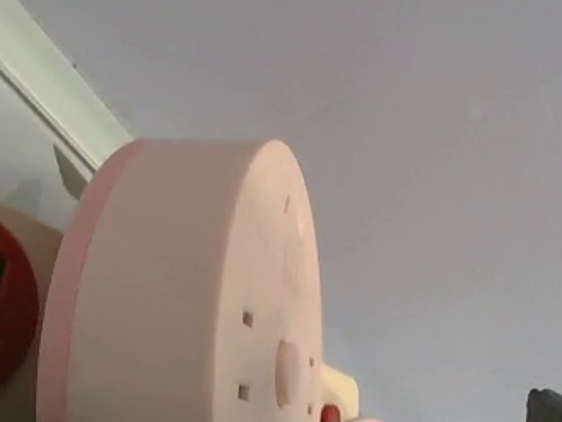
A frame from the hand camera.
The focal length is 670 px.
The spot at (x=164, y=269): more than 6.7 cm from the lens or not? yes
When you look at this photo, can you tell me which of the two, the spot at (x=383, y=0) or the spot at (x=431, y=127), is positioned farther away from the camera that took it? My answer is the spot at (x=431, y=127).
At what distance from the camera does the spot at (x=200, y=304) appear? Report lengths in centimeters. 9.0 cm or so.
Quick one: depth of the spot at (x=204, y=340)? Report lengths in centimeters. 8.8 cm, roughly.
